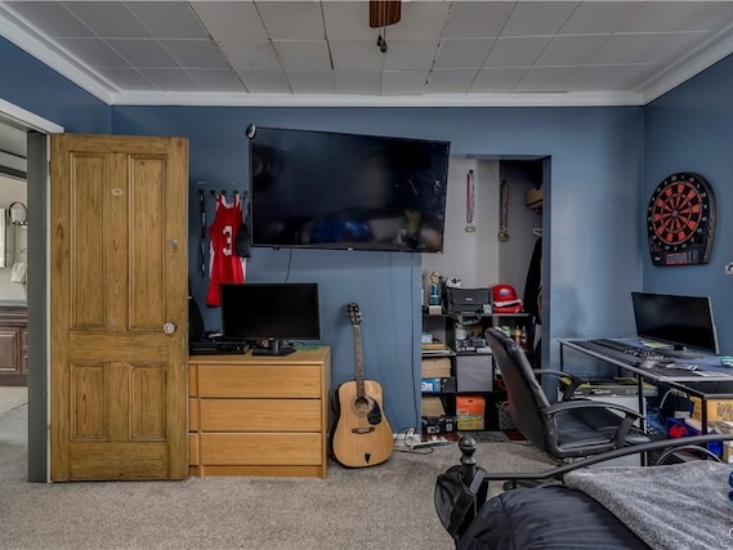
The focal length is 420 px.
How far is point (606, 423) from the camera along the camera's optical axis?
2.20 meters

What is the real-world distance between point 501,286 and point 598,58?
70.8 inches

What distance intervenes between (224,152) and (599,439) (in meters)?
3.06

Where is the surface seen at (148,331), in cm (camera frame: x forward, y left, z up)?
(266, 137, -36)

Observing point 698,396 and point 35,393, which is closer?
point 698,396

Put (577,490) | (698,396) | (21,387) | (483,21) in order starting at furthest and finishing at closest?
(21,387) > (483,21) > (698,396) > (577,490)

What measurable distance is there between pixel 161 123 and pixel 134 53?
0.65m

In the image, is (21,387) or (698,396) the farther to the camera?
(21,387)

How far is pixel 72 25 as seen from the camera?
2.34 meters

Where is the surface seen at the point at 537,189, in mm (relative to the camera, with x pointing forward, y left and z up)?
(3720, -1519, 754)

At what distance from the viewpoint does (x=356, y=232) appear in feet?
9.19

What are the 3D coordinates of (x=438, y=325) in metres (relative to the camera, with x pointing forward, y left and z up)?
(3.79, -0.65, -0.45)

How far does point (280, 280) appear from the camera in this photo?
3226 millimetres

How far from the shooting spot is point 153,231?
2.67 meters

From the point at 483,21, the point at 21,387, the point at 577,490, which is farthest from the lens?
the point at 21,387

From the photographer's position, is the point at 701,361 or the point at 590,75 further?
the point at 590,75

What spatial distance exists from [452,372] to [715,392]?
5.48 feet

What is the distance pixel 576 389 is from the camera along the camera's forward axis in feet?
8.80

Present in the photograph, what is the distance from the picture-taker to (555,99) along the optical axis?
10.6 ft

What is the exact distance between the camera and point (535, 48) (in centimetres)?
256

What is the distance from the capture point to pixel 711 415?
228 centimetres

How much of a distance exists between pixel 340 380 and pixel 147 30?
8.45 ft

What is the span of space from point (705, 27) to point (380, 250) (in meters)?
2.24
